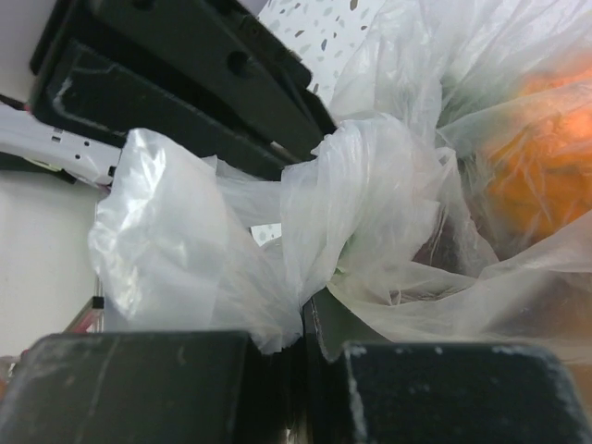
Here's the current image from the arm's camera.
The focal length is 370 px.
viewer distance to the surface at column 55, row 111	10.5 centimeters
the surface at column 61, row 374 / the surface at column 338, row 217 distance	9.8 centimeters
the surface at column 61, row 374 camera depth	3.1 centimeters
